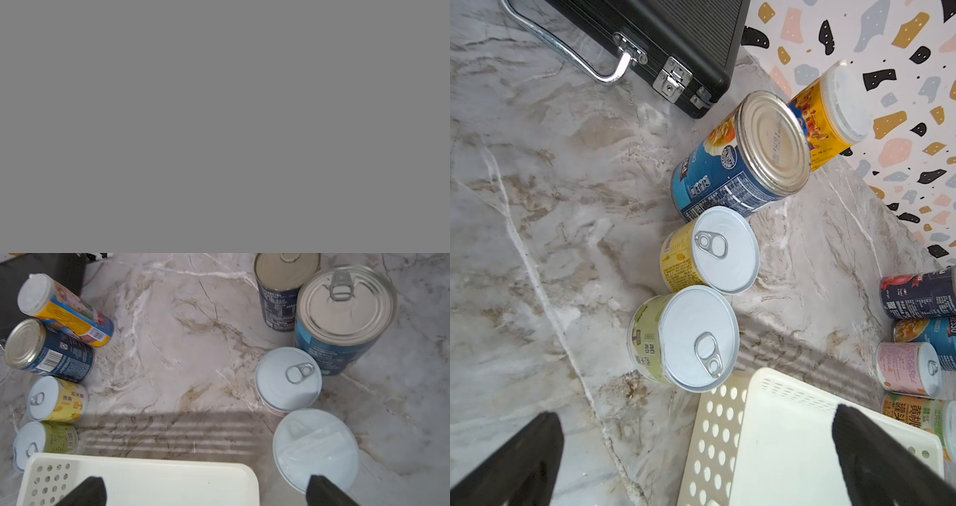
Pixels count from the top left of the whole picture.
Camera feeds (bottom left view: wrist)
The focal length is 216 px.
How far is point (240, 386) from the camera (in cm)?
33.5
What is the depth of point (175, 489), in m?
0.318
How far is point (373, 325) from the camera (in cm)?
20.1
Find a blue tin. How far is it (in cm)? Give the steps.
Location: (343, 320)
Edge pixels: (310, 279), (373, 344)
Size in the image = sqrt((373 - 310)**2 + (344 - 279)**2) = 91 px
True size ~ 8.6 cm
Depth = focal length * true size / size in the image = 216 * 8.6 / 91 = 20.4 cm
